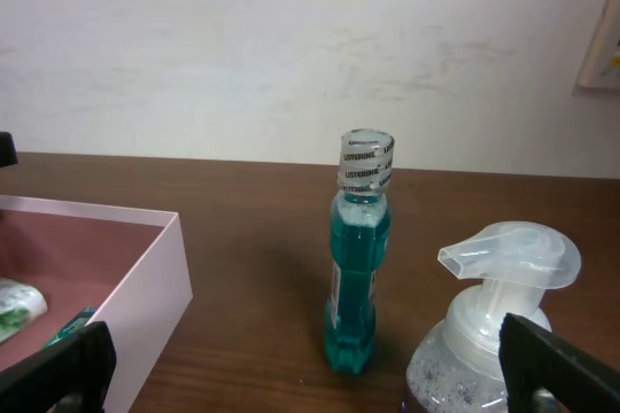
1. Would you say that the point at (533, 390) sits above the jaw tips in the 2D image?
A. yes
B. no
B. no
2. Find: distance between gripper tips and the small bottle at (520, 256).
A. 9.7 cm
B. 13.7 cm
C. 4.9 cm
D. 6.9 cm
A. 9.7 cm
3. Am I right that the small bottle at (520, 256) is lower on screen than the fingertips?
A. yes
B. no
B. no
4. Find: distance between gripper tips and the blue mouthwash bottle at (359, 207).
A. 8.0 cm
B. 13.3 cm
B. 13.3 cm
